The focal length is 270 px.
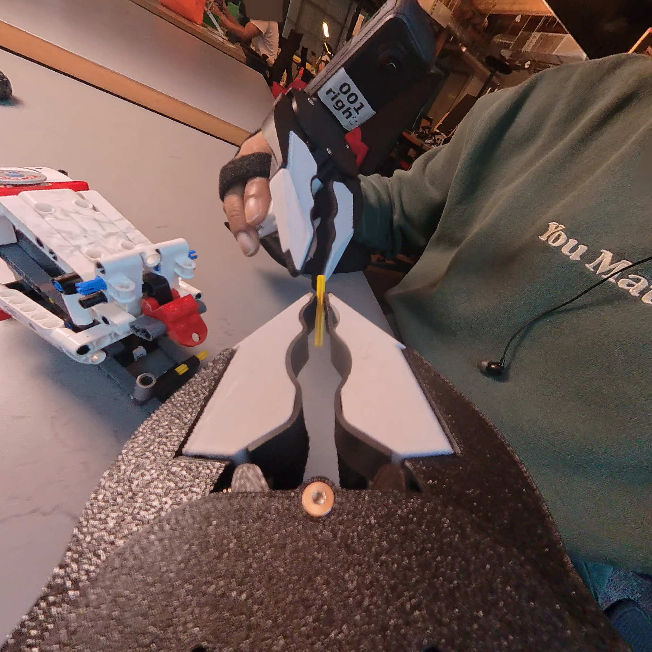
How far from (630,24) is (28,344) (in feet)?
19.046

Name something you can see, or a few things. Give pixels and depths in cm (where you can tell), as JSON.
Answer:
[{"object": "grey table", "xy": [141, 159], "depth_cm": 36.6}, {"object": "thin yellow axle", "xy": [320, 310]}]

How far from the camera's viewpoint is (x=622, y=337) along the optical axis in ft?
0.597

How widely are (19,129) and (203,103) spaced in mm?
359

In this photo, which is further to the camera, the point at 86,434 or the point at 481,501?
the point at 86,434

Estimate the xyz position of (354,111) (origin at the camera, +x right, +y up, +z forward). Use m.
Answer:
(0.023, 0.170, 0.217)

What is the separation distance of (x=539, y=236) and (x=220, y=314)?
0.283 meters

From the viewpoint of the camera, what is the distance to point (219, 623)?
0.126ft

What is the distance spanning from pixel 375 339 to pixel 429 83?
1.211 m

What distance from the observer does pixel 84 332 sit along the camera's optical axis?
0.413 ft

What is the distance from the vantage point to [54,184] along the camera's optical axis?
0.149m

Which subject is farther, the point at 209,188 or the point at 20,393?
the point at 209,188

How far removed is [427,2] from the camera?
4.549 meters

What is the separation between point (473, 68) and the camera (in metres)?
4.734

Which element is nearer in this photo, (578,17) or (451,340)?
(451,340)

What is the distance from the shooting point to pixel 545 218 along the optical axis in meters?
0.233

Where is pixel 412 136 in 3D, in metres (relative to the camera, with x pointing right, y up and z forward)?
(1.077, 2.358, 3.394)

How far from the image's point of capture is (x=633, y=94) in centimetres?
22.0
